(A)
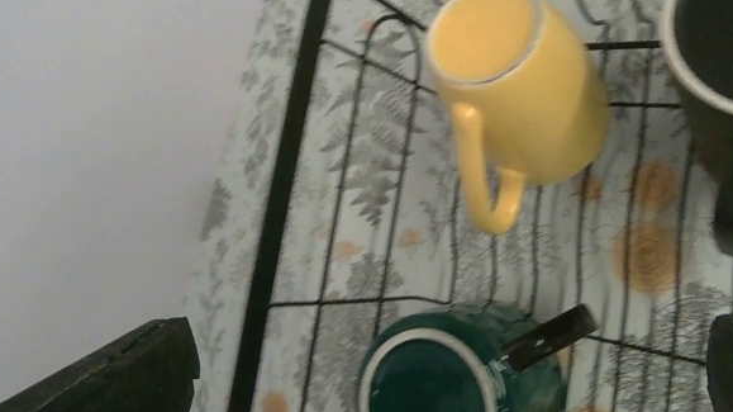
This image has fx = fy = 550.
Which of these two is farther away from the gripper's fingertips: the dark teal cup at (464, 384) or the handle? The handle.
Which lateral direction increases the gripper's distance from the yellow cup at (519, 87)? Left.
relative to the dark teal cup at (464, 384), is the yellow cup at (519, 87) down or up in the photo Up.
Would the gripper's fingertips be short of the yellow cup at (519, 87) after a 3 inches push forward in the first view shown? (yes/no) Yes.
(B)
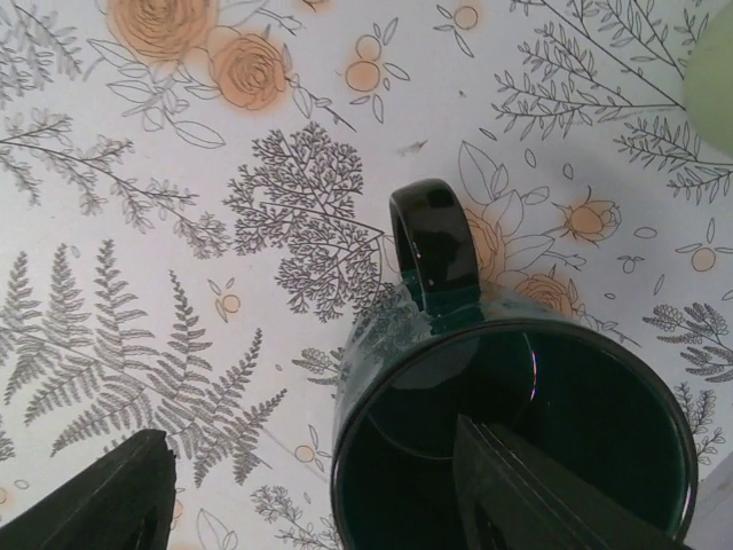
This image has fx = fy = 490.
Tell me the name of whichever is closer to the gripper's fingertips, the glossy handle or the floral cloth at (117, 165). The glossy handle.
